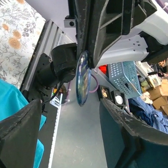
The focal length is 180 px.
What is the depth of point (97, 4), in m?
0.15
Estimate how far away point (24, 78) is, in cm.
51.2
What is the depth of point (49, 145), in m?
0.45
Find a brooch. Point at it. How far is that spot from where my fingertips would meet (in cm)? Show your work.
Where the fingertips would meet: at (71, 103), depth: about 14.9 cm
Brooch: at (82, 79), depth: about 12.9 cm
Ahead = object depth - fingertip depth = 12.9 - 14.9 = -2.0 cm
Right of the fingertips: about 0.9 cm
Down from the fingertips: about -2.0 cm
Distance = sqrt(ahead^2 + right^2 + down^2) = sqrt((-2.0)^2 + 0.9^2 + (-2.0)^2) = 3.0 cm
